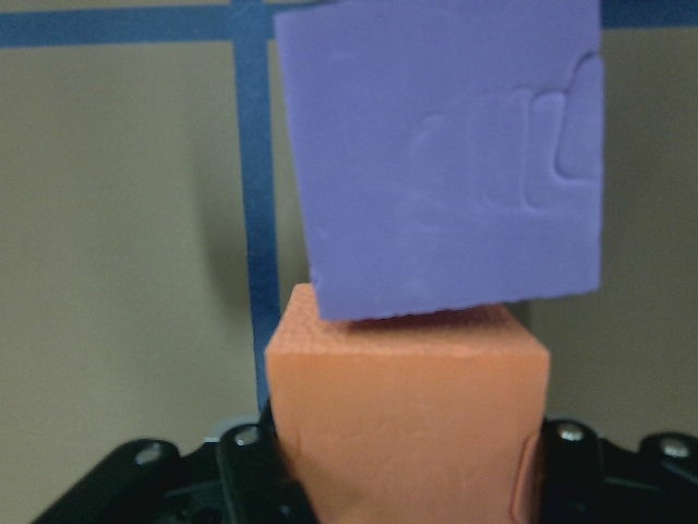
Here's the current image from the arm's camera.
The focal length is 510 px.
- depth to the orange block at [405, 425]: 11.1 centimeters
- depth to the purple block at [435, 154]: 9.5 centimeters
- depth to the point at [490, 159]: 9.5 centimeters
- depth to the point at [349, 430]: 11.1 centimeters
- depth to the point at [417, 130]: 9.4 centimeters
